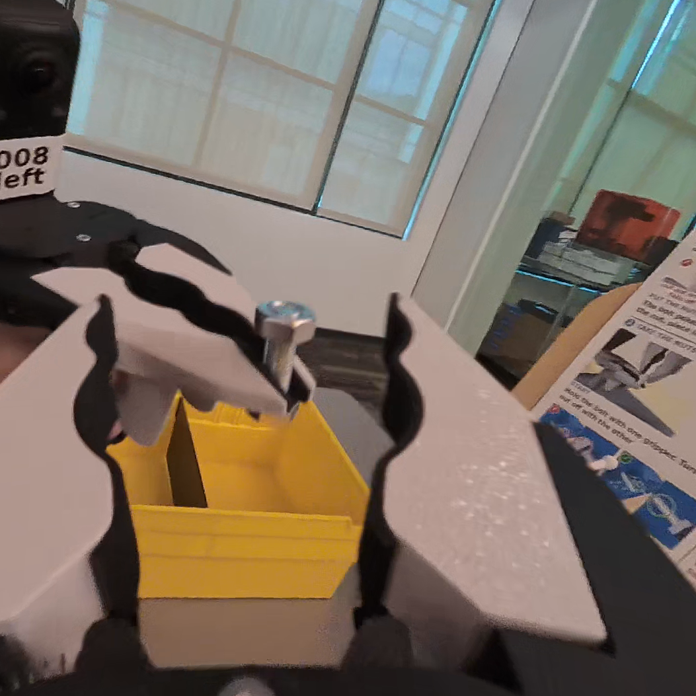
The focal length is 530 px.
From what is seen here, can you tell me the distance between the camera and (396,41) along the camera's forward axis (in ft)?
10.180

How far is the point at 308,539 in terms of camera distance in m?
0.429

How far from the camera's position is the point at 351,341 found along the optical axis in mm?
3798

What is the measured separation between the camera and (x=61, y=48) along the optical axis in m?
0.182

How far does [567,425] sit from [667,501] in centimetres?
8.4

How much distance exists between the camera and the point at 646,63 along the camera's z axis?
13.423 ft

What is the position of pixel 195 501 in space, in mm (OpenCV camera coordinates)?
(-137, 135, 452)

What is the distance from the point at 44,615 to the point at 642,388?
0.455 metres

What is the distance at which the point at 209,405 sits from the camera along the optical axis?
0.717 ft

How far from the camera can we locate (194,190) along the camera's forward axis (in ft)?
9.187

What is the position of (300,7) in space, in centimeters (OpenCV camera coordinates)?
(-27.4, -177.7, 275.0)

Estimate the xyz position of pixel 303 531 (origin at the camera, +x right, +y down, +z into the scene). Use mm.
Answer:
(-40, 144, 421)

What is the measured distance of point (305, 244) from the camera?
3300 mm

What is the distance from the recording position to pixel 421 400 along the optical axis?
0.324ft
